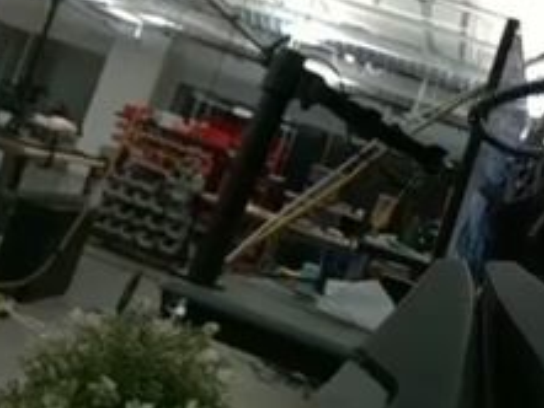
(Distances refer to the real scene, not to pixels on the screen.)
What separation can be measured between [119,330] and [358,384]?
1.918ft

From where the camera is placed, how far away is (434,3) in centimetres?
490.2

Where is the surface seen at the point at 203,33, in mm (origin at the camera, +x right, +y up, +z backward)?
(-429, 1113, -5256)

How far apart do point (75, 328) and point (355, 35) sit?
4.655 metres

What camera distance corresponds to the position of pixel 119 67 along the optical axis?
5.283 metres

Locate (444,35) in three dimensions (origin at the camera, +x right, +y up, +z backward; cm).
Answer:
(109.5, 107.2, -492.4)

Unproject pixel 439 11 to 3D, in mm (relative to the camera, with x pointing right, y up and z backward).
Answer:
(1060, 1225, -4904)

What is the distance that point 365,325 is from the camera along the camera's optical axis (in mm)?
1342

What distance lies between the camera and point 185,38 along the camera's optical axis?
528.2cm

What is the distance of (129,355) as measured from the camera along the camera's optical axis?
2.034ft

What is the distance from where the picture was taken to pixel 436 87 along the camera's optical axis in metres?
4.978

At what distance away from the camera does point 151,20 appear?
5.274 metres

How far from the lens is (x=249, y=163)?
4.284 feet

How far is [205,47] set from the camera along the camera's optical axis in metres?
5.274
